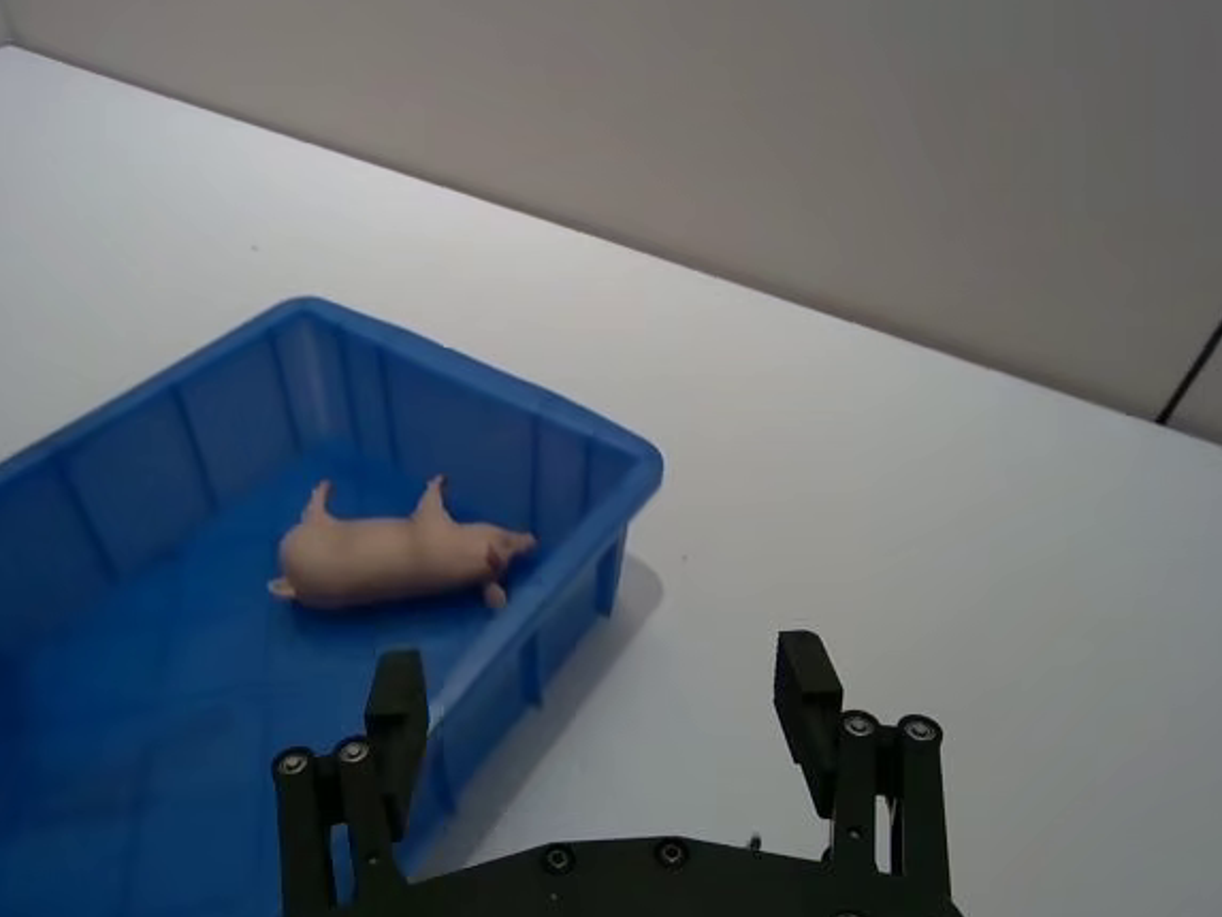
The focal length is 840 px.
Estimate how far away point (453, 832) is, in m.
0.259
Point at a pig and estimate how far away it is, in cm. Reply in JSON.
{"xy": [399, 553], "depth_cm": 31.0}
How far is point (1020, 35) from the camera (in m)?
0.376
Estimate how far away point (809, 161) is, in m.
0.459
